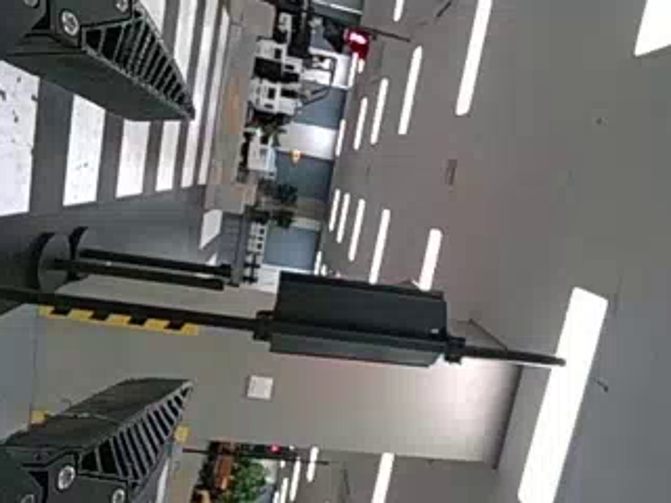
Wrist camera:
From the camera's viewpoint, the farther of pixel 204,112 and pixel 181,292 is pixel 204,112.
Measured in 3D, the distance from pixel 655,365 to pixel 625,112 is four feet.
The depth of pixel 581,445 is seven feet.
